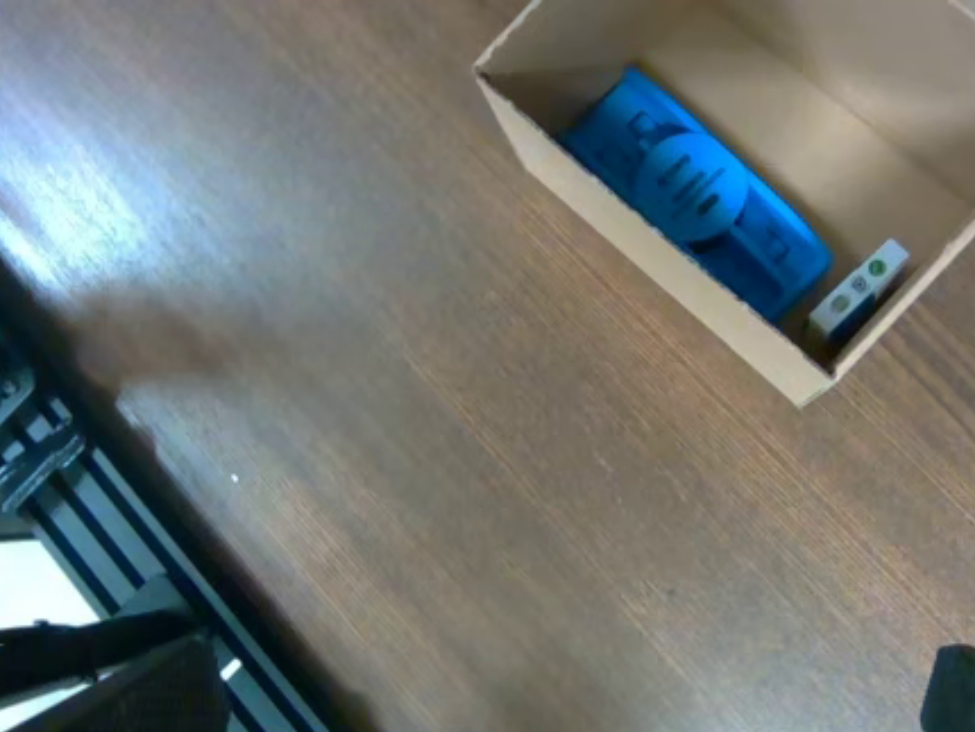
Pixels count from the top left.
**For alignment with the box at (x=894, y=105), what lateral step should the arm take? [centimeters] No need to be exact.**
right: 15 cm

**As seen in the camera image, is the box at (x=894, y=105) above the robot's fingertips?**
yes

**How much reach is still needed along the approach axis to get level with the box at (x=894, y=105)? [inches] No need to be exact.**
12 in

